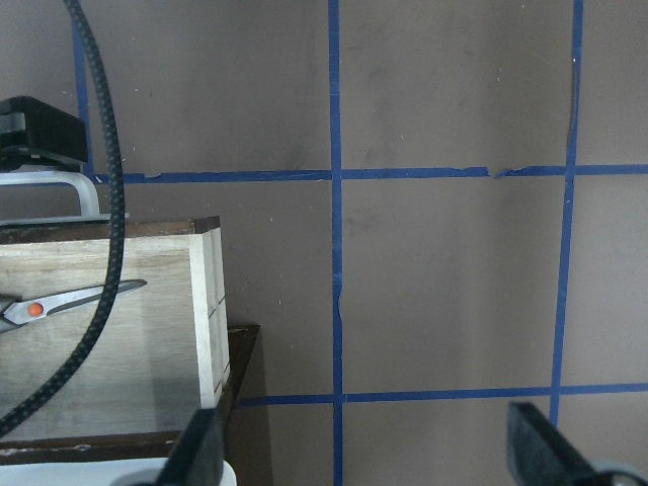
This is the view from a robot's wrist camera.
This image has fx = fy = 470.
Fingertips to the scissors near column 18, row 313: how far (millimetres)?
The scissors near column 18, row 313 lies roughly 310 mm from the fingertips.
